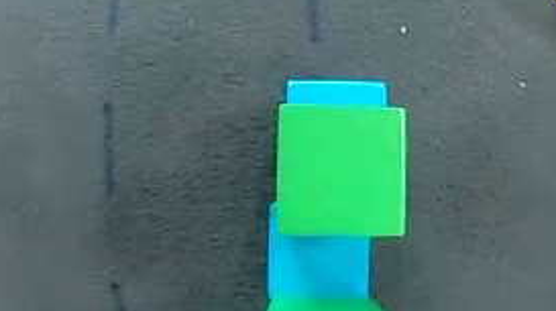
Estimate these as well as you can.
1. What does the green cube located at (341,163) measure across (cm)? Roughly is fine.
About 3 centimetres.
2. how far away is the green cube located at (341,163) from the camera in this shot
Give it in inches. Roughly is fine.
About 4 inches.
